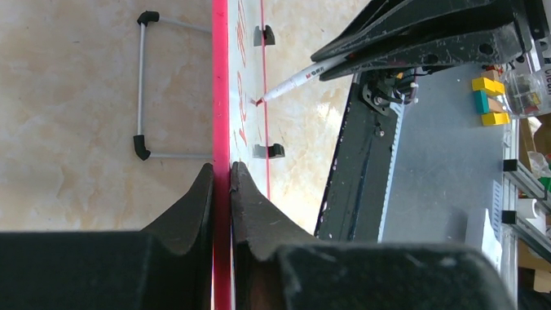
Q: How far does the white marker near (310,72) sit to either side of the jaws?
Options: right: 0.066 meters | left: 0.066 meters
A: right: 0.066 meters
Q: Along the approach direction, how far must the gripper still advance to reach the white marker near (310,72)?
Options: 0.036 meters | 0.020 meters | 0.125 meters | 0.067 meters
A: 0.125 meters
